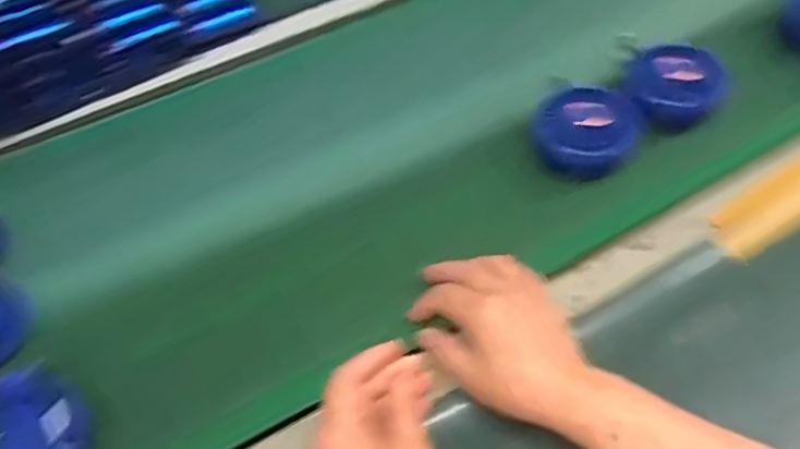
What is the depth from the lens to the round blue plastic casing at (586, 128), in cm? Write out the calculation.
Opposite edges: (530, 132), (642, 132)
Physical size across the line of sight ≈ 9.9 cm
Size in the image = 642 - 530 = 112 px
Focal length ≈ 680 px
Depth = focal length × physical size / size in the image = 680 × 9.9 / 112 = 60.1 cm
